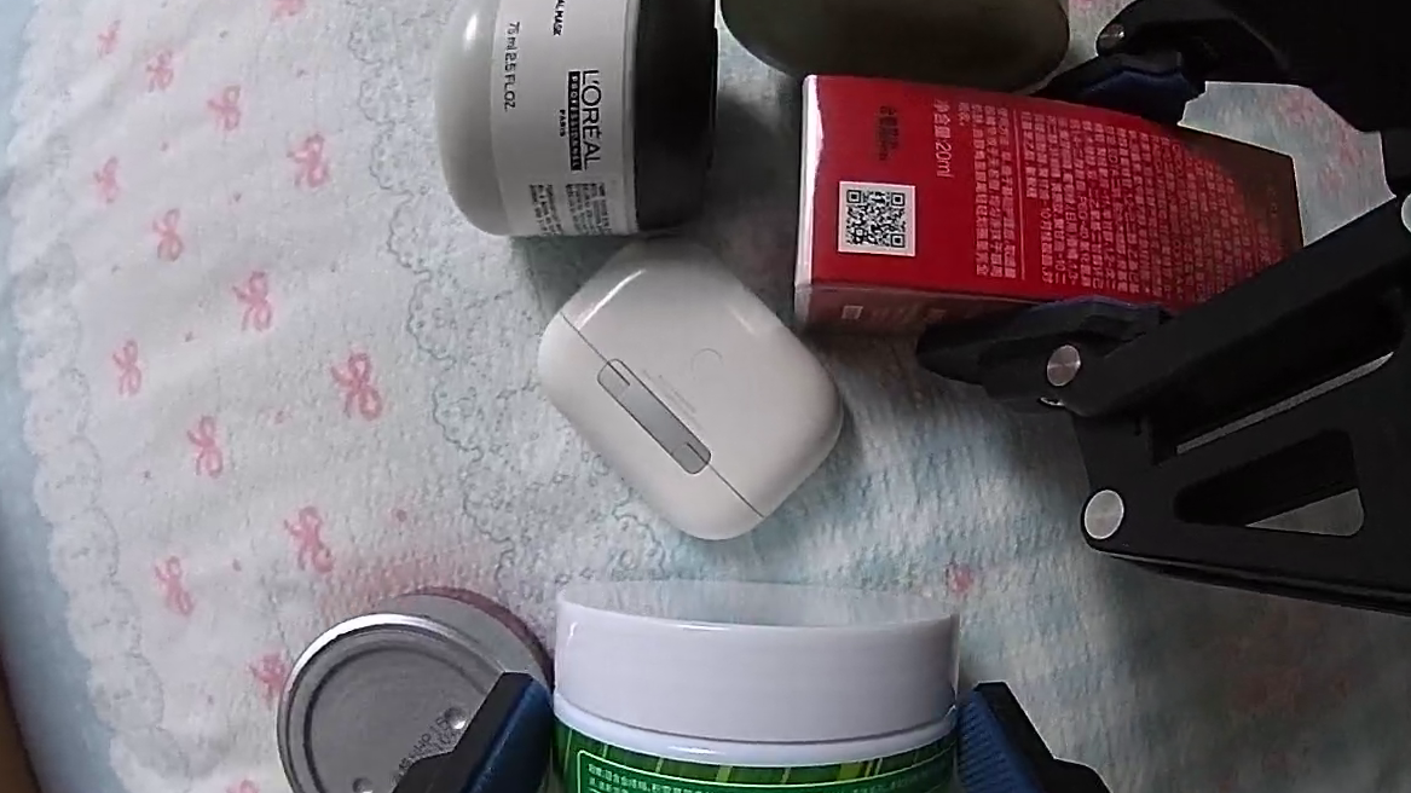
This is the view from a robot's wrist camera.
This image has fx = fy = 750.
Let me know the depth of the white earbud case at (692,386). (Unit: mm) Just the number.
136
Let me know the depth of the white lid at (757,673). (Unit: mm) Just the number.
96
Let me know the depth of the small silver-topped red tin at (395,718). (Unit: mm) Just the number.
124
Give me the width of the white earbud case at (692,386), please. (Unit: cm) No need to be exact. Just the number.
6
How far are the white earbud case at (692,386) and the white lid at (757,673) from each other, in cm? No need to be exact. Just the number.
6
